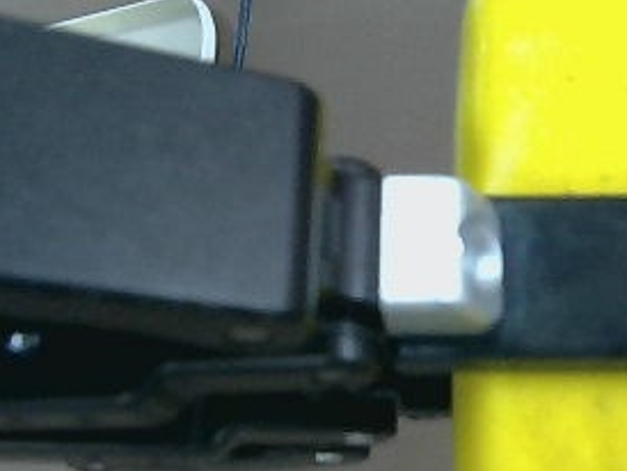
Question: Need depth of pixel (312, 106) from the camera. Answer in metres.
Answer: About 0.110 m

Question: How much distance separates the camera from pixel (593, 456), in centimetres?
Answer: About 11.7 cm

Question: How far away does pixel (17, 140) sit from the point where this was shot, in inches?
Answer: About 3.9 in

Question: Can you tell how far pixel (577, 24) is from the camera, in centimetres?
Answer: About 14.0 cm

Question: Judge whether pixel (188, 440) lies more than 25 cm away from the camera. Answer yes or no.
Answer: No

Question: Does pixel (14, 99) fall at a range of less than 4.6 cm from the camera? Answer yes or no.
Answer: No

